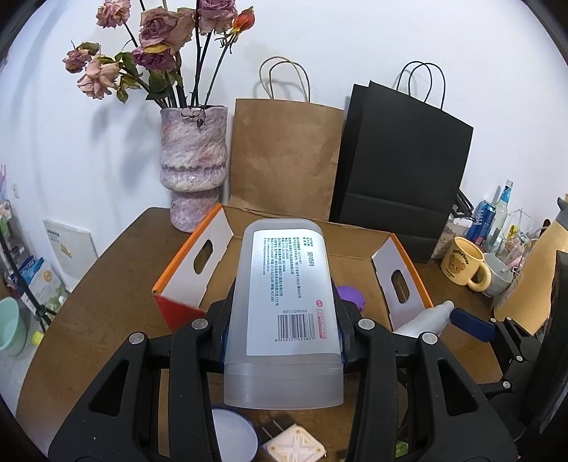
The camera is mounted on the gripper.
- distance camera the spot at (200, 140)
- Looks like 31.2 cm.
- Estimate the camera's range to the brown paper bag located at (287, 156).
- Roughly 37.6 cm.
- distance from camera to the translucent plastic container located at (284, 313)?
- Depth: 7.0 cm.
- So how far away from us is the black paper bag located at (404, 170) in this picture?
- The depth is 33.4 cm.
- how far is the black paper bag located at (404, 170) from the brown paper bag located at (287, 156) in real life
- I'd say 21.1 cm.
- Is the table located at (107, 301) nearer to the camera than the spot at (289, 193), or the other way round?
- The table located at (107, 301), it seems.
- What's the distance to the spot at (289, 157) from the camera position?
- Roughly 37.7 cm.
